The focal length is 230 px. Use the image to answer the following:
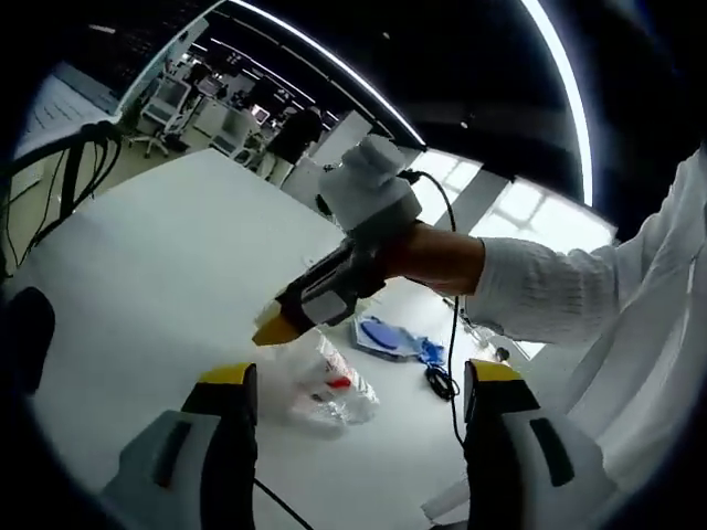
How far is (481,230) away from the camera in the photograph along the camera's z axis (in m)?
2.894

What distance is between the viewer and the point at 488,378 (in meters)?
0.087

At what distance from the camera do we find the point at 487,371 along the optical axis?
3.64 inches

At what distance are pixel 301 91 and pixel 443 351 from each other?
5.897 metres

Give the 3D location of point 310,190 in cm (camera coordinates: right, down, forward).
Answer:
(-37.0, -53.7, 164.9)

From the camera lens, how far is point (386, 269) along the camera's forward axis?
0.582ft

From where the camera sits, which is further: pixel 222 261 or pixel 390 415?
pixel 222 261

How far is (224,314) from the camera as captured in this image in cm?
25.5

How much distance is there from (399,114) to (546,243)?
3435 mm

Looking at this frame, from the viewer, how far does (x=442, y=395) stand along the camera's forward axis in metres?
0.445

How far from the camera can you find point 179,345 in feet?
0.561

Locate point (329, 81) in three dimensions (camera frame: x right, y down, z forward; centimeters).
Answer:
(-70.7, -413.9, 409.4)

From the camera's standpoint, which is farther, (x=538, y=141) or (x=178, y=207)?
(x=538, y=141)

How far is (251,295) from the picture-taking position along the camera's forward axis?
0.325 metres

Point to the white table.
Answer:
(155, 254)

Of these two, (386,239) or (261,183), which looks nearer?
(386,239)

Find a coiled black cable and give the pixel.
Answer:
(441, 382)

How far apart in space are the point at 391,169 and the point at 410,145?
5.746m

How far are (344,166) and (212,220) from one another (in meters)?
0.370
